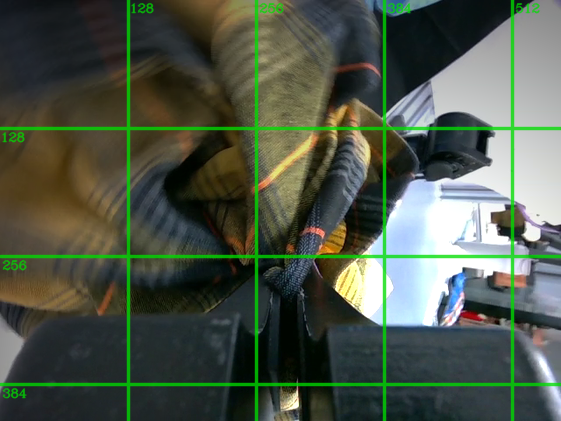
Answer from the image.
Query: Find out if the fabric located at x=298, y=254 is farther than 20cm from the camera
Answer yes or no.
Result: No
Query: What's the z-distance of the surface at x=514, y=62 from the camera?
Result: Approx. 65.1cm
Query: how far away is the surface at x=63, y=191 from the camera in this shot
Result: Approx. 11.8cm
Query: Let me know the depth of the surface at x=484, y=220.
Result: Approx. 116.2cm
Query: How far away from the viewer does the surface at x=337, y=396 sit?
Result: Approx. 3.0cm
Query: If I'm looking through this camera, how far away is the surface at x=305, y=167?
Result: Approx. 11.2cm
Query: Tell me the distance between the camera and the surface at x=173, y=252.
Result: Approx. 12.4cm
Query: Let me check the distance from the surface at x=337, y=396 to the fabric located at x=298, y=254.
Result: Approx. 7.2cm
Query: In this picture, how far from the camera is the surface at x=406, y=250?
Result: Approx. 69.8cm
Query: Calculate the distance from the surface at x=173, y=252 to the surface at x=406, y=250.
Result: Approx. 64.5cm
